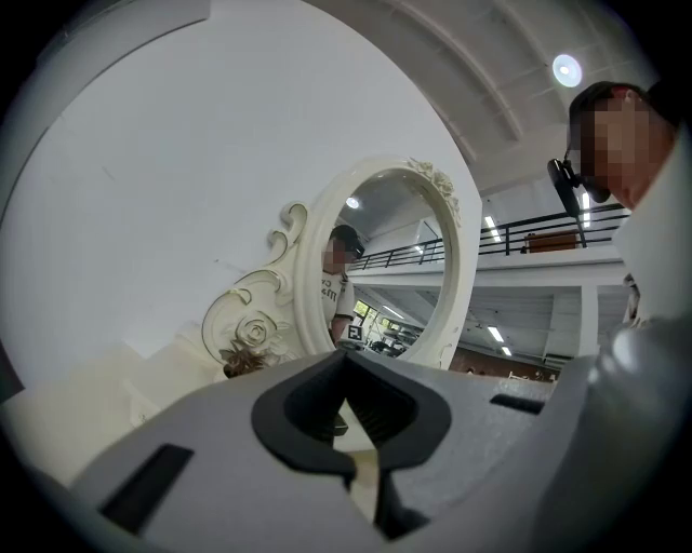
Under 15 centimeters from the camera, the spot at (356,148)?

No

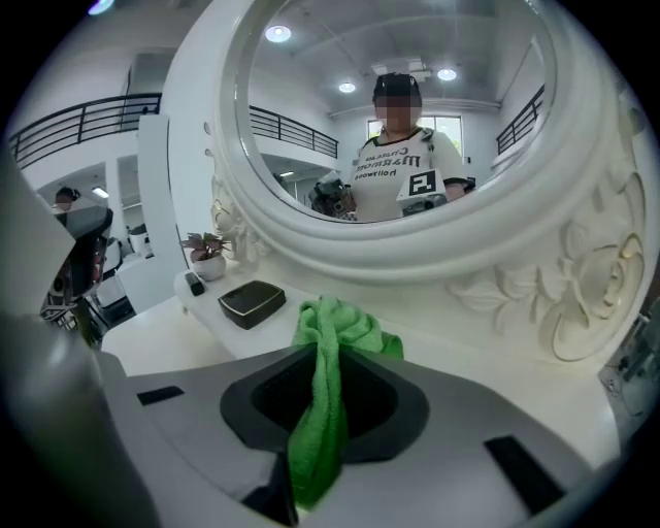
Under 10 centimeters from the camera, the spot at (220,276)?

No

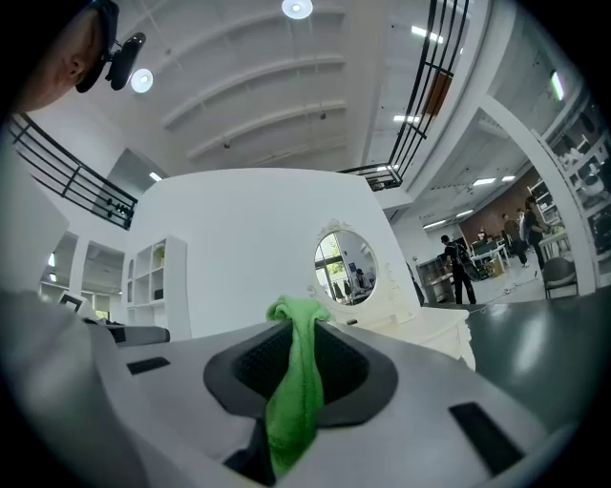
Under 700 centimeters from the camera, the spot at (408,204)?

Yes

